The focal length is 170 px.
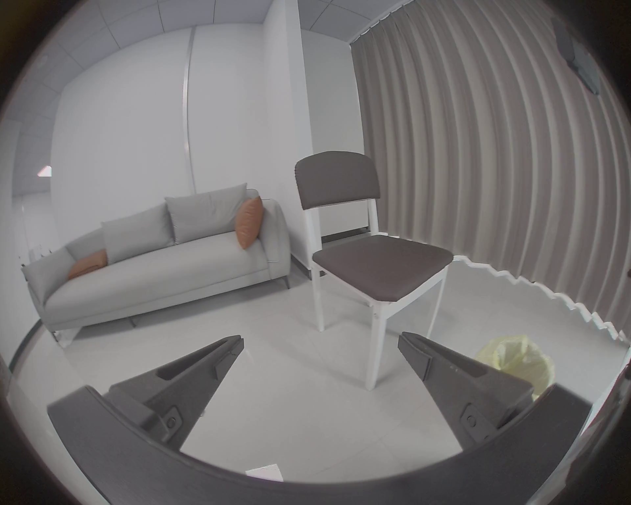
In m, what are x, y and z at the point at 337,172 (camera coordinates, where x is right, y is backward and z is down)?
(0.086, -0.616, -0.309)

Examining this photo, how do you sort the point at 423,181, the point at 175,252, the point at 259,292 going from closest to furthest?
the point at 175,252
the point at 259,292
the point at 423,181

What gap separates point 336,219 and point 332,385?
1819 mm

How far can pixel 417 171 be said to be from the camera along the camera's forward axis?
1460 mm

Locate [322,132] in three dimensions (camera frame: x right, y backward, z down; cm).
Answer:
(8.2, -174.7, -140.7)

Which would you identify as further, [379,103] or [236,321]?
[379,103]

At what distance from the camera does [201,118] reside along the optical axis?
4.136 feet

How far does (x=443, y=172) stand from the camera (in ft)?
4.11

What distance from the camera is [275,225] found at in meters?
1.06

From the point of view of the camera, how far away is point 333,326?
0.83 meters

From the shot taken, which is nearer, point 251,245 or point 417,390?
point 417,390

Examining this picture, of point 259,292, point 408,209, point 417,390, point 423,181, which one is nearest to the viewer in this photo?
point 417,390

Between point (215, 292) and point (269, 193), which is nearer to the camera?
point (215, 292)

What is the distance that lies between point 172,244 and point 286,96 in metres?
1.55

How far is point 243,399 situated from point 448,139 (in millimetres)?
2273

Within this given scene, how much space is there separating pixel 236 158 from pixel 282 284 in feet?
4.51

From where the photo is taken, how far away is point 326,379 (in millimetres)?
562

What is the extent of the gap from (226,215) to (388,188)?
1812 mm

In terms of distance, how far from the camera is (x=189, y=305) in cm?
105.9

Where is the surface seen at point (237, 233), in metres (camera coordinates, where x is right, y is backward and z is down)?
(-0.472, -0.975, -0.112)

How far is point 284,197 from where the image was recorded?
1.41m

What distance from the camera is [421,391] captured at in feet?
1.43

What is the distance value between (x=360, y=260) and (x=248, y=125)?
1862mm
